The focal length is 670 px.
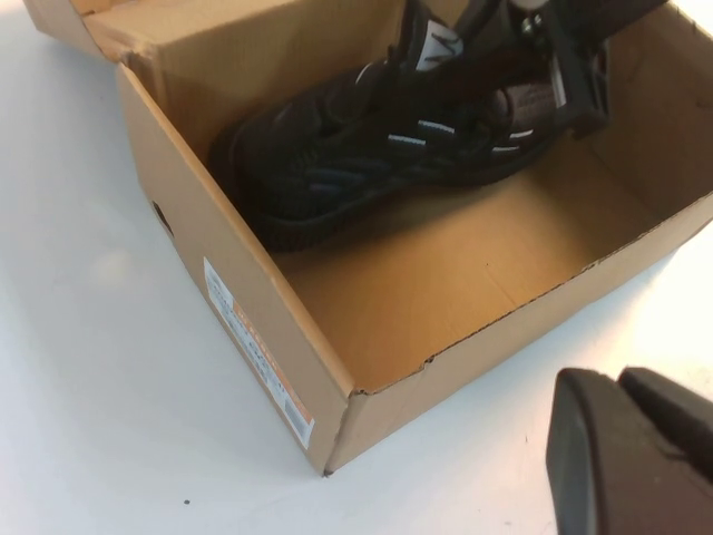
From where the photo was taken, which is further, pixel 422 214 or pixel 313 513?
pixel 422 214

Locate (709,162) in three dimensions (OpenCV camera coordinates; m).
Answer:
(0.230, -0.078, 0.440)

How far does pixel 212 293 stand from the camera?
0.395 metres

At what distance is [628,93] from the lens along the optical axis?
47.1 cm

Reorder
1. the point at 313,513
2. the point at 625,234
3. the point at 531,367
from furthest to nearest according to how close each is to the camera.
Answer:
the point at 625,234
the point at 531,367
the point at 313,513

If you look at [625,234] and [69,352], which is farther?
[625,234]

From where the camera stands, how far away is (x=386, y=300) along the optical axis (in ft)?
1.432

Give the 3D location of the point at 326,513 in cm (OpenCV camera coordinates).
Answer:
(-1.4, 12.5, 36.7)

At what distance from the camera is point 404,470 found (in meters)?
0.384

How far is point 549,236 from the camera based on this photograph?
1.577ft

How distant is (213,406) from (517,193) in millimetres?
266

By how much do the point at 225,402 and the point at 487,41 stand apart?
249mm

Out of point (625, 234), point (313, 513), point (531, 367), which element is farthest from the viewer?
point (625, 234)

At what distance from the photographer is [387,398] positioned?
11.47 inches

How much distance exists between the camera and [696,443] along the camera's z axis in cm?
8.7

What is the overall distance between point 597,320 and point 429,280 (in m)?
0.115

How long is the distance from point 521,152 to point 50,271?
312mm

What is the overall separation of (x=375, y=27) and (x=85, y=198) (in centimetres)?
22.0

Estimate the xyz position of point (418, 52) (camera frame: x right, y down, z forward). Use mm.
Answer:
(36, -126, 371)

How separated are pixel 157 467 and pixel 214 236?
13.4 centimetres

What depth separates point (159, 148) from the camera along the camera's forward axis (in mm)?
342

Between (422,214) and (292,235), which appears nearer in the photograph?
(292,235)

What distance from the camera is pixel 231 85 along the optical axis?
40.1 centimetres
